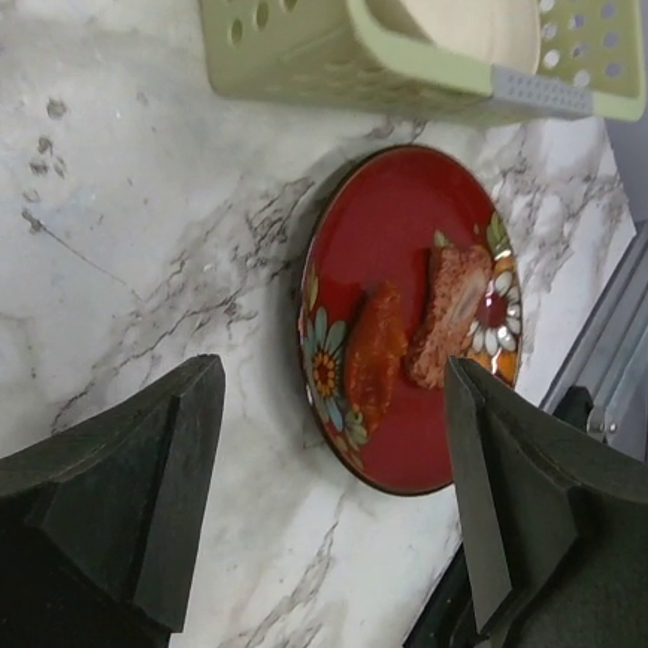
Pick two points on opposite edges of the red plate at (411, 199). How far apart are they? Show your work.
True size ≈ 15.5 cm
Opposite edges: (409, 147), (409, 494)
Size in the image = 494 - 147 = 347 px
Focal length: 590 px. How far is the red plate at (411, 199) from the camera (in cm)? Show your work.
Distance from the camera = focal length · true size / size in the image = 590 · 15.5 / 347 = 26.4 cm
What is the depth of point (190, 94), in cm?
20.9
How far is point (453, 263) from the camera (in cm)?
28.8
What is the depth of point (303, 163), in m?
0.24
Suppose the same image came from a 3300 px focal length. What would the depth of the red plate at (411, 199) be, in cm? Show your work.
Distance from the camera = focal length · true size / size in the image = 3300 · 15.5 / 347 = 147.4 cm
